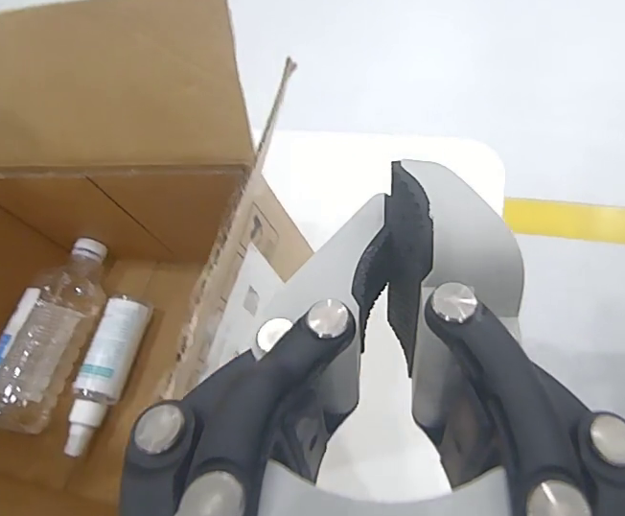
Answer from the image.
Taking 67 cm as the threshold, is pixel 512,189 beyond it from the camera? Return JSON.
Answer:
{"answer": true}
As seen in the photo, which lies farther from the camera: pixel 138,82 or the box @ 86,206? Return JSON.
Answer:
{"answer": "box @ 86,206"}
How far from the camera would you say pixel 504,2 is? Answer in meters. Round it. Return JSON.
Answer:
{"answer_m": 1.42}
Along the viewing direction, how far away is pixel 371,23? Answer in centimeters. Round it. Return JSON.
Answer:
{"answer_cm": 155}
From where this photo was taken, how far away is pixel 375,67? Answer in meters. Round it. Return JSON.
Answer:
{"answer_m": 1.44}
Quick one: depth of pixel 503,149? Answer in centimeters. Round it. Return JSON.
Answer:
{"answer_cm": 116}
